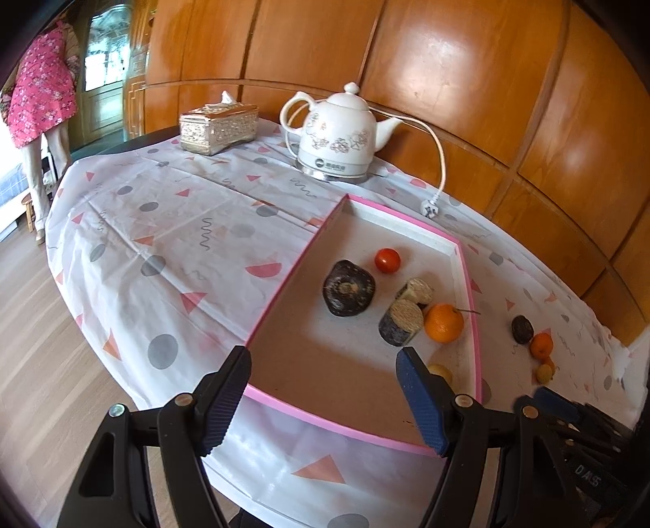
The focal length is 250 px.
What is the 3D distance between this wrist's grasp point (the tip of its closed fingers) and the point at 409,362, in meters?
0.049

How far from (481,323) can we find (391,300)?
0.135 metres

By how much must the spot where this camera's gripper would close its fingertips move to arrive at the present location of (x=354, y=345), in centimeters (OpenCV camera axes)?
(2.8, 1.8, 7.5)

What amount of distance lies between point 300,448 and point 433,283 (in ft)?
0.782

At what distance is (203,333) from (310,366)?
9.1cm

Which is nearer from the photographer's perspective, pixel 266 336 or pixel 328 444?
pixel 328 444

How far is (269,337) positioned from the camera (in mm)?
192

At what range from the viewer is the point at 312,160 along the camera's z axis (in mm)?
422

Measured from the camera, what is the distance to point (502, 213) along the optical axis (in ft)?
1.437

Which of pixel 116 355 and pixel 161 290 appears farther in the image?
pixel 161 290

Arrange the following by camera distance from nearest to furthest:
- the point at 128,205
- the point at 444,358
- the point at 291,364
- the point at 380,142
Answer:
the point at 291,364 < the point at 444,358 < the point at 128,205 < the point at 380,142

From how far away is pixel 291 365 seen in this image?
7.17 inches

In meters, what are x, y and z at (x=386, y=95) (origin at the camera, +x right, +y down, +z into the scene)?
(0.139, -0.411, 0.420)

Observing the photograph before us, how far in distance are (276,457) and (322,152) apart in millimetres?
441

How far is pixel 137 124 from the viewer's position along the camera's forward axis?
0.872 m

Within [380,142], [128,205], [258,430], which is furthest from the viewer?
[380,142]

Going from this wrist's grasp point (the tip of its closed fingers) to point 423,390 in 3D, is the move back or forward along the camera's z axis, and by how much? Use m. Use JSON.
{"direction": "back", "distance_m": 0.051}

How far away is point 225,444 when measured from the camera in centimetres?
13.5

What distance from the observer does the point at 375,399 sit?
17.5cm

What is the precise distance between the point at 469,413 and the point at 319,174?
450 mm

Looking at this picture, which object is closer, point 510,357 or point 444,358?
point 444,358

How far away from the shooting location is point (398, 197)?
45.0 cm

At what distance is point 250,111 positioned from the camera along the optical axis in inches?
18.50

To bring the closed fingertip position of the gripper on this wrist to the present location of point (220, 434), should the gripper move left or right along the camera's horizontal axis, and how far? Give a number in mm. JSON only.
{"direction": "left", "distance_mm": 35}

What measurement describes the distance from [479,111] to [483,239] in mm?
273

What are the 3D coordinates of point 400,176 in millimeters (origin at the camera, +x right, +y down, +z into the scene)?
(170, -232, 488)

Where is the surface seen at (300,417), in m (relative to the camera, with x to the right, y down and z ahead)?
(-0.014, 0.085, 0.141)
